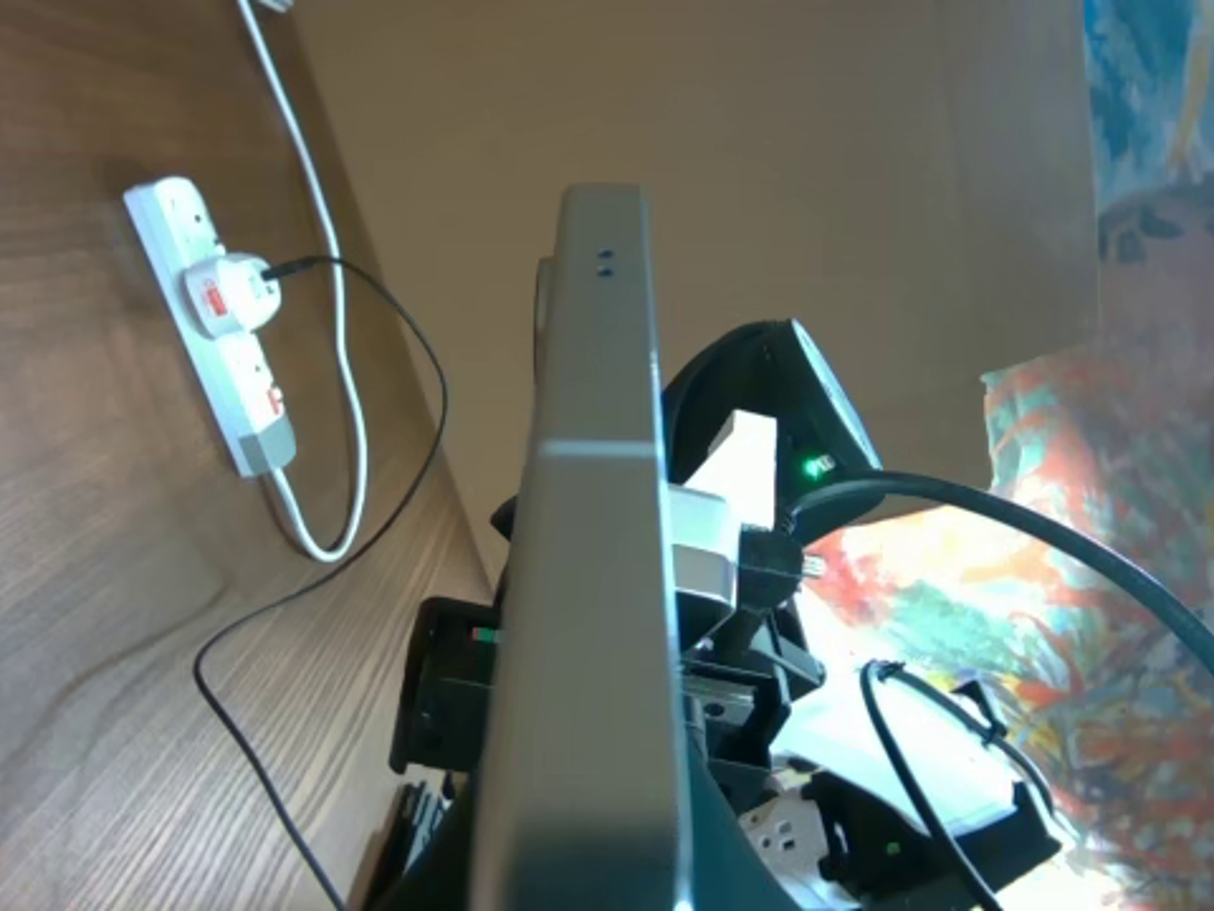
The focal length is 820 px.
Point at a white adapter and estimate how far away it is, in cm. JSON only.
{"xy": [221, 294], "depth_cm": 51.4}
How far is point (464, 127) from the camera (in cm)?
86.7
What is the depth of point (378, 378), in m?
0.851
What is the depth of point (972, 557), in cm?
307.9
